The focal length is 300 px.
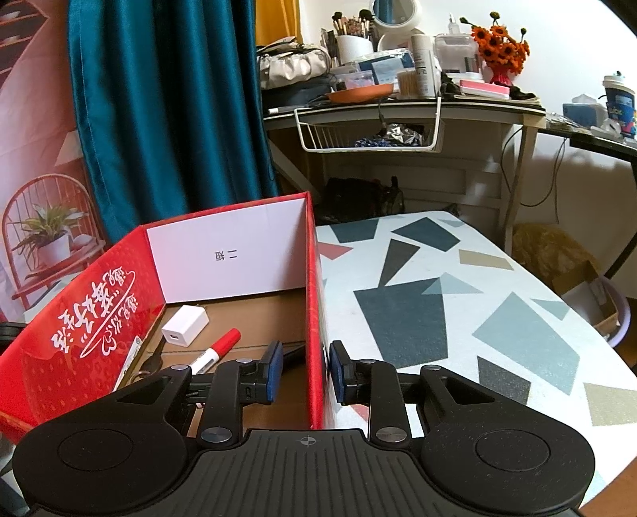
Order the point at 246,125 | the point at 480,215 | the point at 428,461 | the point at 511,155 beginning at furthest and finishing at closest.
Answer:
1. the point at 480,215
2. the point at 511,155
3. the point at 246,125
4. the point at 428,461

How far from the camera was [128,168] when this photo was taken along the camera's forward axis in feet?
1.691

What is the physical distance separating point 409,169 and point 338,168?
293 millimetres

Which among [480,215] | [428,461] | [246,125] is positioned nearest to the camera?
[428,461]

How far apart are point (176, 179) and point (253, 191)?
0.649 feet

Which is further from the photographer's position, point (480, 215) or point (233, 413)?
point (480, 215)

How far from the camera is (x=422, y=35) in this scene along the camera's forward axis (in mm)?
419

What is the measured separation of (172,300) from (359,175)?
3.218ft

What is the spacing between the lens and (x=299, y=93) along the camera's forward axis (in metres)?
0.716

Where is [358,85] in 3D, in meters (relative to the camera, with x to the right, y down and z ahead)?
(0.137, -0.527, 0.683)

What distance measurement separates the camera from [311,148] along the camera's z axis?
0.688m

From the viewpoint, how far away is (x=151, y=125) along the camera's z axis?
47.8 cm

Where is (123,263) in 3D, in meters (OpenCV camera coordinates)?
(-0.208, -0.017, 0.291)

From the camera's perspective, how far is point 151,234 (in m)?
0.341

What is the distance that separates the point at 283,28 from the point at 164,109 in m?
0.718

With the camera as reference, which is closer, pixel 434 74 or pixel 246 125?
pixel 434 74

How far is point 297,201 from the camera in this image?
0.329 metres

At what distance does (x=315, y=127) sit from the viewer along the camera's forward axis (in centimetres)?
67.7

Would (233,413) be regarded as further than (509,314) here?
No

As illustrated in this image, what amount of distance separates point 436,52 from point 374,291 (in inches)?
35.04

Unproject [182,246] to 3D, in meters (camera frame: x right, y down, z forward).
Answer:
(-0.157, -0.039, 0.347)

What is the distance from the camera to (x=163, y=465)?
44 mm

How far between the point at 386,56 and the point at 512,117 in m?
0.468
